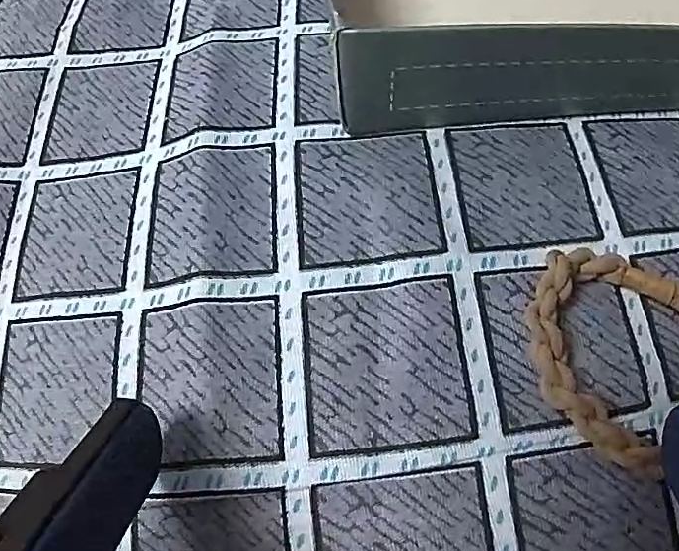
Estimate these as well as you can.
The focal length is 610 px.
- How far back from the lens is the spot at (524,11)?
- 17.2 centimeters
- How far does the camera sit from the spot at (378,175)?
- 14.9 centimeters
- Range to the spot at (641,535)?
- 10.5 centimeters
